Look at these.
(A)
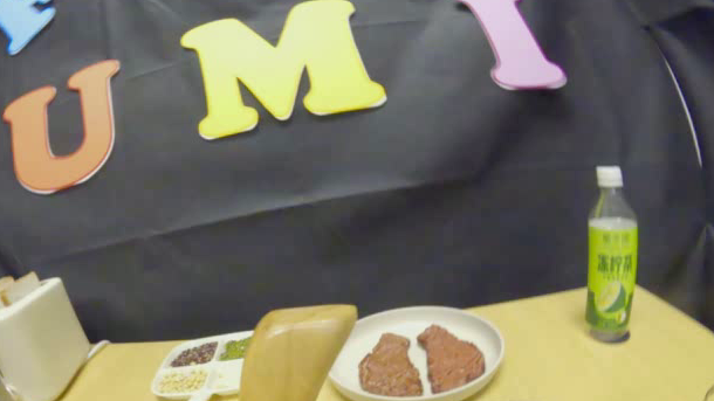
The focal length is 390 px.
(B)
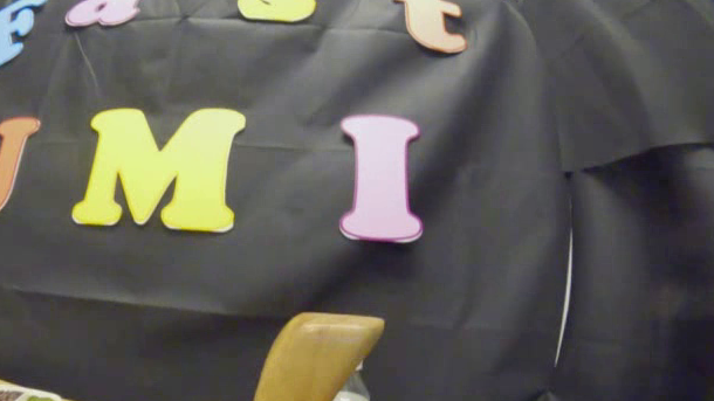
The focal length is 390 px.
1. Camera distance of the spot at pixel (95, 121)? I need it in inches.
27 inches
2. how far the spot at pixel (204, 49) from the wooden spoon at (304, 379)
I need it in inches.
36 inches
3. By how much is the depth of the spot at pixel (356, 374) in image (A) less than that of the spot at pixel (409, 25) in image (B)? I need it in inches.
24 inches
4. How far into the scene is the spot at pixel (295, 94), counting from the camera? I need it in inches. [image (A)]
27 inches
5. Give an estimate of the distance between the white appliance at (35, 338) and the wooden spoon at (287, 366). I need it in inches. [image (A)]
19 inches
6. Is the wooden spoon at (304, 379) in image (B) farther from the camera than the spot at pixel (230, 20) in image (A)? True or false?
false
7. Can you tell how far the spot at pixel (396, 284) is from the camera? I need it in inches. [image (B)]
30 inches
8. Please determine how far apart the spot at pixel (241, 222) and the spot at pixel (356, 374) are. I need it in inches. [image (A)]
16 inches
